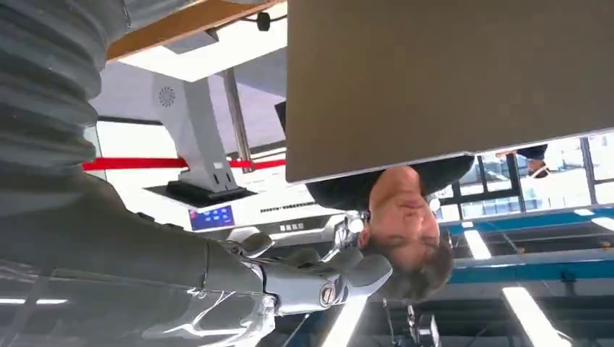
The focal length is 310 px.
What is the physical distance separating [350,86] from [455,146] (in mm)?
81

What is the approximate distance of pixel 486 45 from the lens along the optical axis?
186mm

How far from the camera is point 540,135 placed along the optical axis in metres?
0.162

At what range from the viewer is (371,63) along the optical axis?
21.5cm

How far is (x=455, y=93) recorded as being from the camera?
0.186 m

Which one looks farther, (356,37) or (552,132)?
(356,37)

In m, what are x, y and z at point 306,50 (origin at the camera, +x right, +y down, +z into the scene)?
(-0.001, -0.097, 0.242)

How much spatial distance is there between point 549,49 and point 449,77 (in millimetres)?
52

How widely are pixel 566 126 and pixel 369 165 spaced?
10.2 centimetres

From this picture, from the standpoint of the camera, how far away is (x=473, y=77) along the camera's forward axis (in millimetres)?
184

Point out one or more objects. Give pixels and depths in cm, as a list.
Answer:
- laptop lid [449,80]: 19.0 cm

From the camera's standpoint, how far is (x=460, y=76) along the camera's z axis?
18.8cm

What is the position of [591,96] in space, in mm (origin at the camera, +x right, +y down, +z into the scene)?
(144, -40, 157)

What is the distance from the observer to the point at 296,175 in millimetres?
216

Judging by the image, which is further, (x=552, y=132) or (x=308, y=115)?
(x=308, y=115)

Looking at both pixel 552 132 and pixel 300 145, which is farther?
pixel 300 145

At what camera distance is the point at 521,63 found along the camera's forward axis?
17.6 cm

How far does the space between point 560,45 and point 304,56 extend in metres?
0.159
